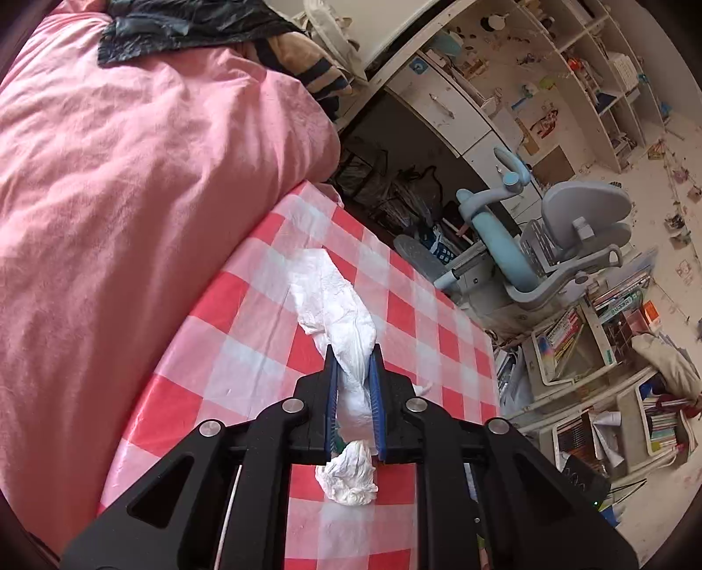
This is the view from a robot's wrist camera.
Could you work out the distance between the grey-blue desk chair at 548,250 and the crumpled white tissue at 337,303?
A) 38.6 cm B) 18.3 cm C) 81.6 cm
C)

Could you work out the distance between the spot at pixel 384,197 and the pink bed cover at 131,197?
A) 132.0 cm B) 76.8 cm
A)

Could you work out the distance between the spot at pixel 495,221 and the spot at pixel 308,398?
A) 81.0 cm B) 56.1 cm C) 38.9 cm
A)

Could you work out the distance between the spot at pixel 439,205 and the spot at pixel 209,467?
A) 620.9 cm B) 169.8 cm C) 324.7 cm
B)

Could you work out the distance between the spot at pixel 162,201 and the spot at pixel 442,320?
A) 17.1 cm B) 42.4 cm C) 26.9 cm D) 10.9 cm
B)

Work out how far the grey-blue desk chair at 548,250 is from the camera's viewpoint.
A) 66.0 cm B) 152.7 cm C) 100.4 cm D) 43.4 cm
A)

